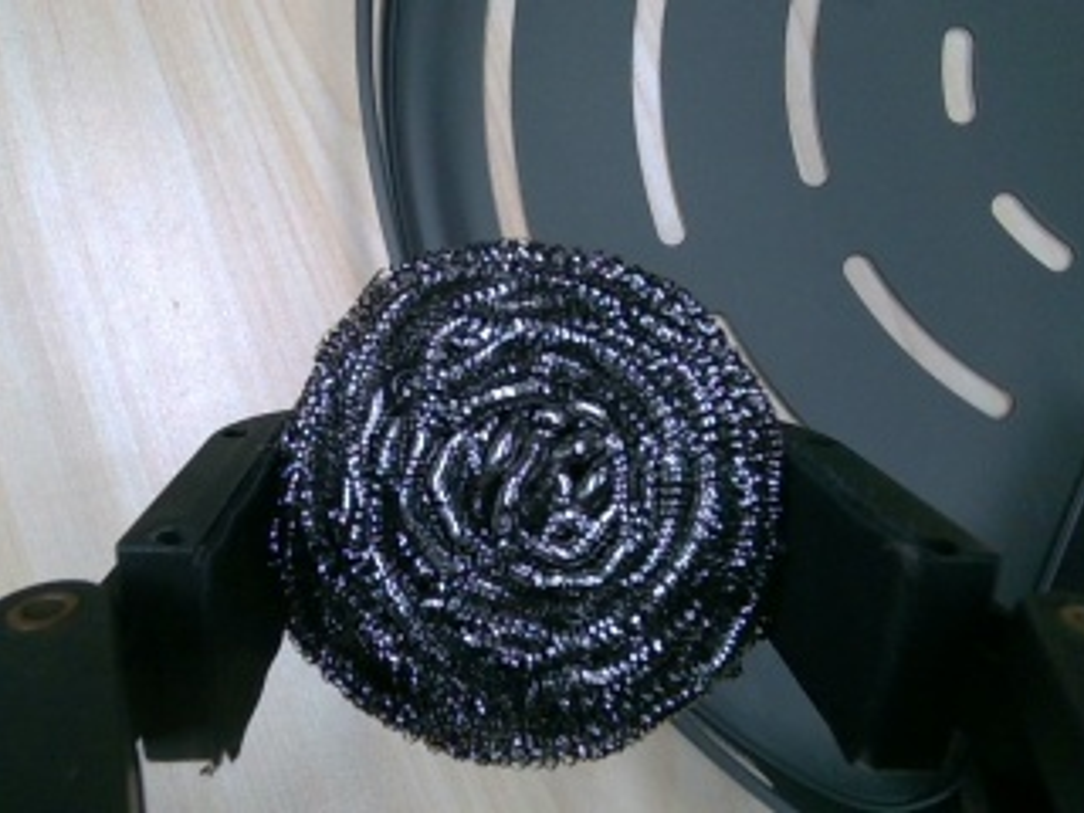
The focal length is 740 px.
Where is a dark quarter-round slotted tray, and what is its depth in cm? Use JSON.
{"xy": [909, 164], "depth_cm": 19.3}
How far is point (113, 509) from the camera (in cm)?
20.6
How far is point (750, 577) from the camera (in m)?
0.081
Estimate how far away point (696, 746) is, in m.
0.194
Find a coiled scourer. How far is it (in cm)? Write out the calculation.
Position in the image: (526, 540)
Opposite edges: (503, 759), (555, 247)
Size in the image = √((555 - 503)² + (759 - 247)²) = 515 px
Real size ≈ 5.6 cm
Distance from the camera = focal length · real size / size in the image = 740 · 5.6 / 515 = 8.0 cm
